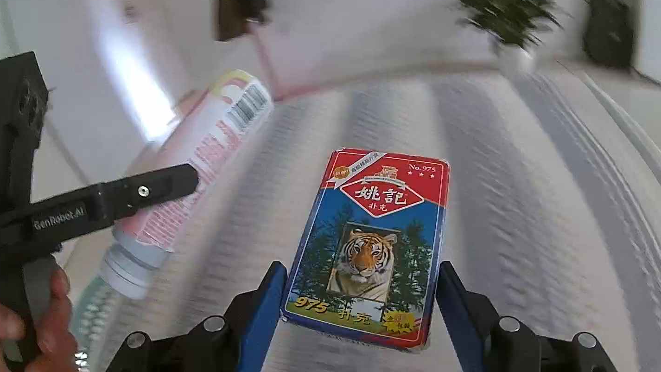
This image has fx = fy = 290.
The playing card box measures 6.0 centimetres across.
